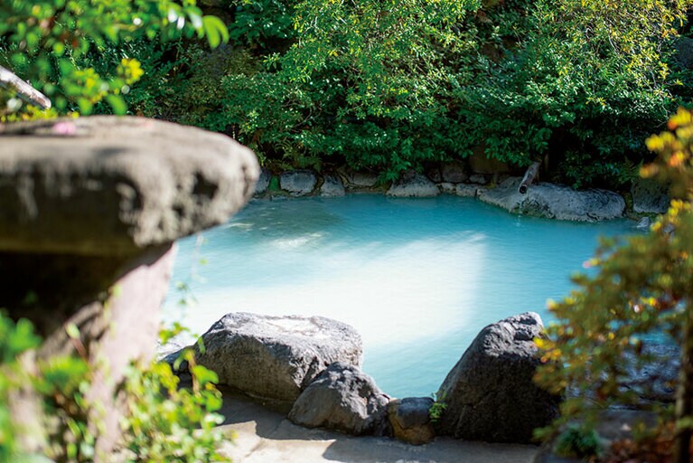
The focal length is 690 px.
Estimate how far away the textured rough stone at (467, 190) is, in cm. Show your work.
Opposite edges: (454, 188), (478, 191)
True size ≈ 37.4 cm
Size in pixels = √((478 − 454)² + (191 − 188)²) = 24 px
Depth = focal length × true size ÷ size in pixels = 690 × 37.4 ÷ 24 = 1075.2 cm
